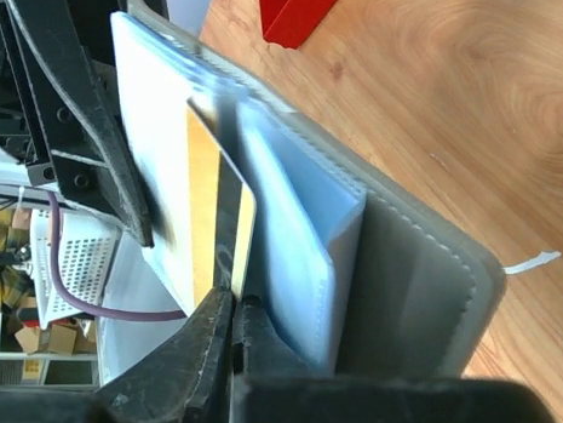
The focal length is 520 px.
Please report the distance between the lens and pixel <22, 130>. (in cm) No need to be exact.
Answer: Around 34 cm.
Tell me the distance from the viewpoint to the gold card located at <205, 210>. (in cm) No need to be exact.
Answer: Around 14 cm.
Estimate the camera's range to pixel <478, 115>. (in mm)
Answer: Around 267 mm.
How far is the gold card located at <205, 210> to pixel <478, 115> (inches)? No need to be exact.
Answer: Around 7 in.
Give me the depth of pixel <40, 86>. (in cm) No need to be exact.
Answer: Around 22 cm.
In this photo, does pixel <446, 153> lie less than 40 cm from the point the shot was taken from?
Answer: Yes.
